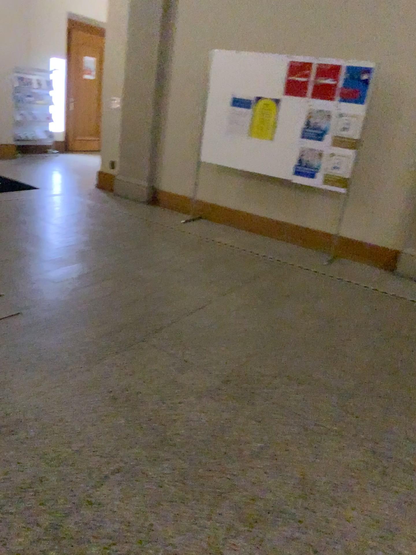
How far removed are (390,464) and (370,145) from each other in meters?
3.50

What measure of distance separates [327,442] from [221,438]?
0.51 metres

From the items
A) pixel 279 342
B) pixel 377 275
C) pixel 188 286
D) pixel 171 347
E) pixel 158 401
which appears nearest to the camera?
pixel 158 401

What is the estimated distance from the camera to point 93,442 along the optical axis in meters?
1.95

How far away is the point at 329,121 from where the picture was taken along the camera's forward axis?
4598mm

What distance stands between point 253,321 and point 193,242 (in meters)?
1.87

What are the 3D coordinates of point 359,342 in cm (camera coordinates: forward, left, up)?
(320, -106, -50)

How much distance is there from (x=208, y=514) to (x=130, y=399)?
75cm

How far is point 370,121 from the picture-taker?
464cm

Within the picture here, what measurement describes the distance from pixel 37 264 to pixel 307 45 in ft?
11.5

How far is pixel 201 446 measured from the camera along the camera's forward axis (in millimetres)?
2006

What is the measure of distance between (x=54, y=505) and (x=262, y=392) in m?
1.20

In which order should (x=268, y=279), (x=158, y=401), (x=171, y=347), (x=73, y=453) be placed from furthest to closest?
1. (x=268, y=279)
2. (x=171, y=347)
3. (x=158, y=401)
4. (x=73, y=453)

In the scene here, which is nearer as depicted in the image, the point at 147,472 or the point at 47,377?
the point at 147,472

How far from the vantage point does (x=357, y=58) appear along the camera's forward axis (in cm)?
455

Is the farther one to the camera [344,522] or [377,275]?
[377,275]

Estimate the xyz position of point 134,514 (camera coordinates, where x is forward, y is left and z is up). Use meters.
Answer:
(1.65, 0.26, -0.87)

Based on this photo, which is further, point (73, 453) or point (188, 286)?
point (188, 286)

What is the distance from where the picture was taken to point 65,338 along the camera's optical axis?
2.73m

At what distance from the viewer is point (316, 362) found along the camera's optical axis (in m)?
2.87

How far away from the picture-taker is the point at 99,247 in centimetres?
442

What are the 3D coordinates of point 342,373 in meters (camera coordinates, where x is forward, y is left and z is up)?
(2.78, -0.82, -0.61)

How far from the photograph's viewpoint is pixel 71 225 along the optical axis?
496 cm
